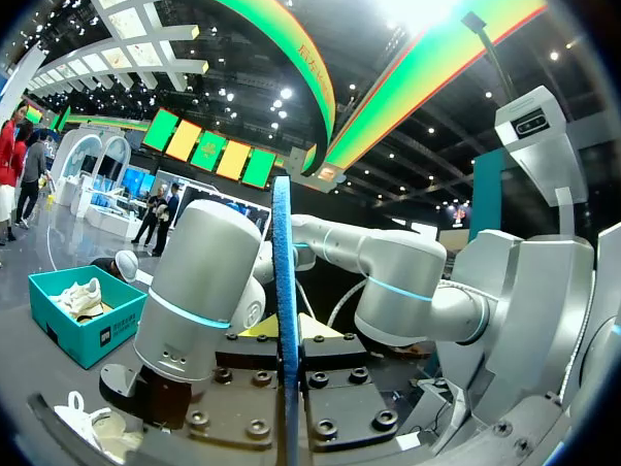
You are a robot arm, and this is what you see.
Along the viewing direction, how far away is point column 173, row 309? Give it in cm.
15.9 cm
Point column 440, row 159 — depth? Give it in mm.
5594 mm
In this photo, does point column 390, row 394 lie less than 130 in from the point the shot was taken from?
Yes
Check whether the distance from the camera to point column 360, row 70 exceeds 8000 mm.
No
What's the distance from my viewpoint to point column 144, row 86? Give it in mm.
4314 mm
